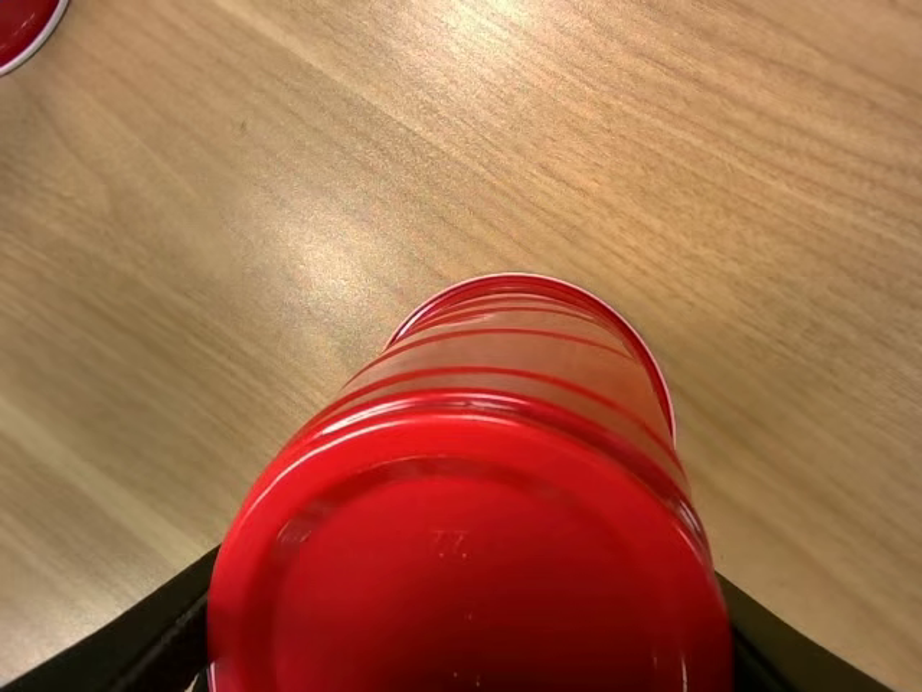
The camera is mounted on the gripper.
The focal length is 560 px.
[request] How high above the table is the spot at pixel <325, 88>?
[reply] 0 mm
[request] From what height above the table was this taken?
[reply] 172 mm
